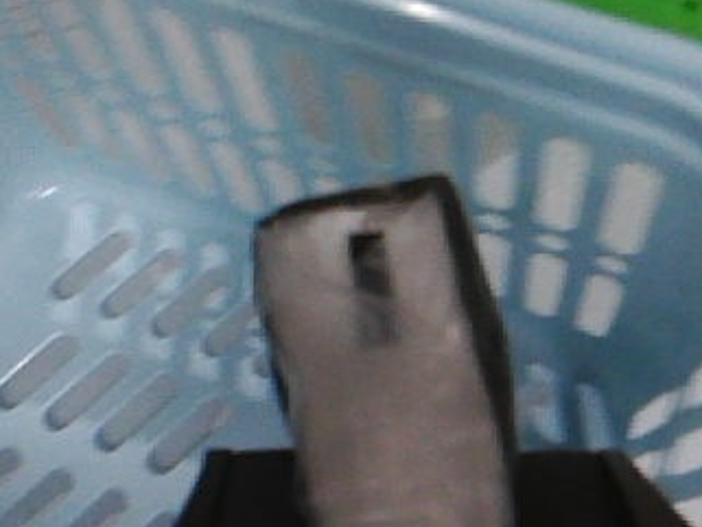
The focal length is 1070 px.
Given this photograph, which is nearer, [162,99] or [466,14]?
[466,14]

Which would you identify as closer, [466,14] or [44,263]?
[466,14]

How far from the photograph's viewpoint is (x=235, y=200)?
1.332 feet

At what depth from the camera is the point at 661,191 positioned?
0.882 feet

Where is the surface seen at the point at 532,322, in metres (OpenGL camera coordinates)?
(0.066, -0.022, -0.390)

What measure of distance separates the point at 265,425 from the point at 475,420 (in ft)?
1.021

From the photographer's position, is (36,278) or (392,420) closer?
(392,420)

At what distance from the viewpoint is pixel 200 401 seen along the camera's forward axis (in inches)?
16.11

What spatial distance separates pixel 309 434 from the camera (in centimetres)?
10.1

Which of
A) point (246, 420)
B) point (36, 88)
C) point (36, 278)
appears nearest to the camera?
point (36, 88)

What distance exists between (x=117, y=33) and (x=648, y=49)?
6.16 inches

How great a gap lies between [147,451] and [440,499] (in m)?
0.322

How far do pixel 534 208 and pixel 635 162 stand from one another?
49 millimetres

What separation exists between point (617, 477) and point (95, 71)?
0.277 metres

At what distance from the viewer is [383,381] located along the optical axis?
10.1cm

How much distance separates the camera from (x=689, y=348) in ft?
0.988

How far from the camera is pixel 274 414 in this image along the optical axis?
0.404m

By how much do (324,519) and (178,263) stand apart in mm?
340

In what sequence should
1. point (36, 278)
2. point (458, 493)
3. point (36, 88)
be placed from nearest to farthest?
point (458, 493), point (36, 88), point (36, 278)

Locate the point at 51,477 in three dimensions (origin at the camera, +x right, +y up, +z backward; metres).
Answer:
(-0.110, -0.078, -0.403)

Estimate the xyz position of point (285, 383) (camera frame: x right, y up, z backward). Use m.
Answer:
(-0.007, -0.012, -0.110)

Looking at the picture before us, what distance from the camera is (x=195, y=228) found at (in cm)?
43.2

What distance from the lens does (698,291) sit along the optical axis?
0.936 feet
